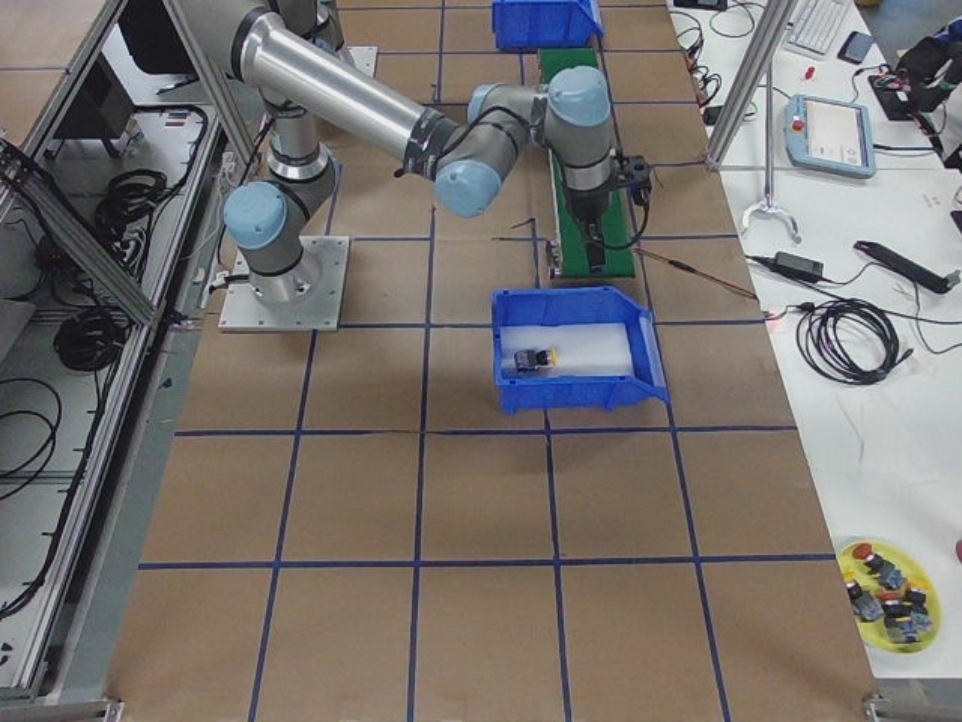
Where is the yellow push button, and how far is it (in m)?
(525, 360), 1.073 m
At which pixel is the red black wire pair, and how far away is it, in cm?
(669, 260), 126.3 cm
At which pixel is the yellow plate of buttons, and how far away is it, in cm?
(895, 602), 94.9 cm
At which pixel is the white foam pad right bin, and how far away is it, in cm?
(583, 351), 109.8 cm
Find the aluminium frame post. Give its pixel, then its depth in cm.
(767, 36), 111.3 cm
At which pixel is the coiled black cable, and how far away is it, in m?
(848, 340), 1.236 m
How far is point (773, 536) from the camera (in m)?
0.957
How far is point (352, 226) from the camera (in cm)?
131.5
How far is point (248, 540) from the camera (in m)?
0.964
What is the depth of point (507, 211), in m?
1.341
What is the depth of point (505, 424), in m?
1.065
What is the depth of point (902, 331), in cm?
124.6
